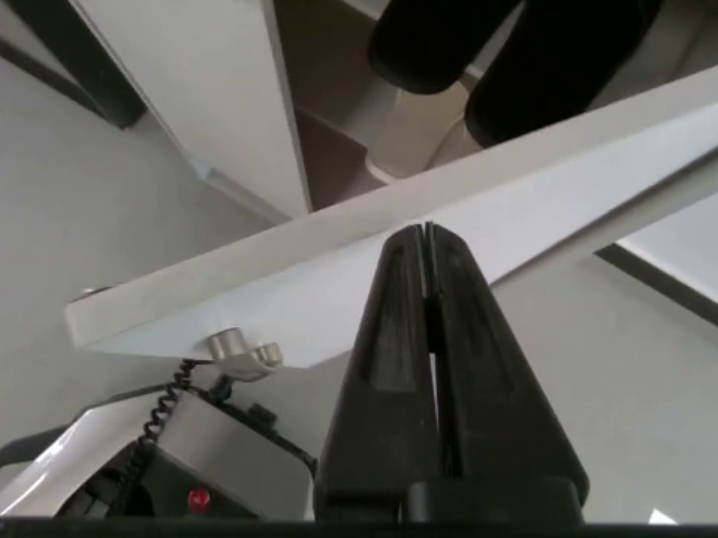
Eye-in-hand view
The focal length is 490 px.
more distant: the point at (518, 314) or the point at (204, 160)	The point at (518, 314).
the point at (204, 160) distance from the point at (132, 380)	47.7 cm.
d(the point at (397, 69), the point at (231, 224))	73.5 cm.
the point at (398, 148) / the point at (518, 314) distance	65.8 cm.
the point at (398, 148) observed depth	55.6 cm.
